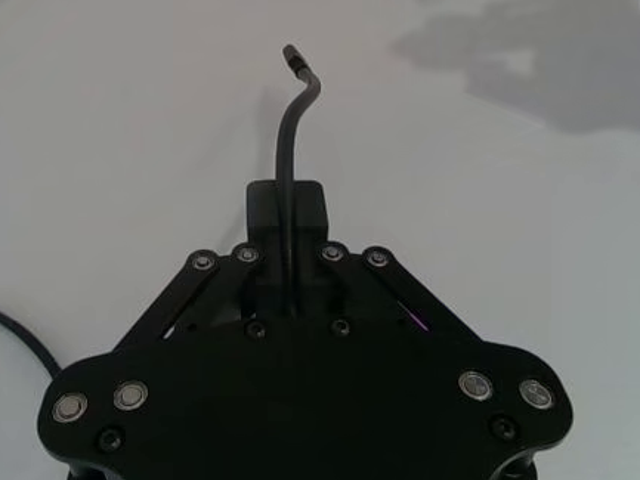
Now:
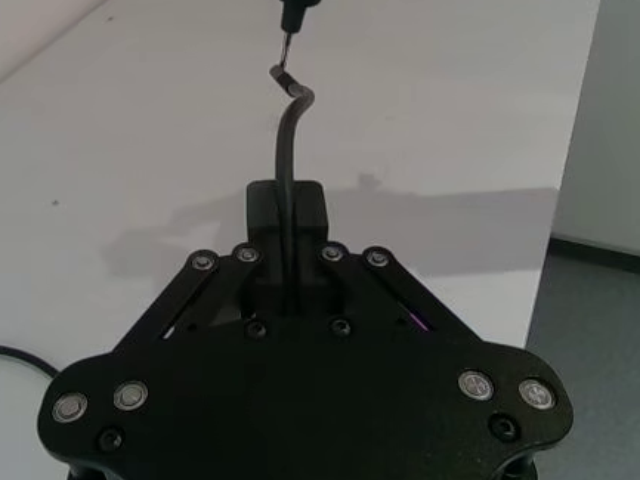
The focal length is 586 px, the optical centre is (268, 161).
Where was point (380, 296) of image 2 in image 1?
on the gripper
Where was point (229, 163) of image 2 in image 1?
[353, 44]
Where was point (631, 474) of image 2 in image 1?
out of view
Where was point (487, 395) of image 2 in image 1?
on the gripper
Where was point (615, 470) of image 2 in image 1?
out of view
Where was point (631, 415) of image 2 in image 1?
out of view
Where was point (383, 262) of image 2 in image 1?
on the gripper
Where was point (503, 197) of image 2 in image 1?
out of view
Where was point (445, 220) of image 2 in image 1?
out of view
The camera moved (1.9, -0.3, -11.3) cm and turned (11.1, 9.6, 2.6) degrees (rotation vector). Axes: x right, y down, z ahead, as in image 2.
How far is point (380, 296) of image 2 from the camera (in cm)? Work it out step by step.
Same point in image 1: it moves with the camera, so can't triangulate
Depth ≈ 13.1 cm
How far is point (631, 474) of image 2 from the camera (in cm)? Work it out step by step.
Same point in image 1: out of view, so can't triangulate
Depth ≈ 87.1 cm
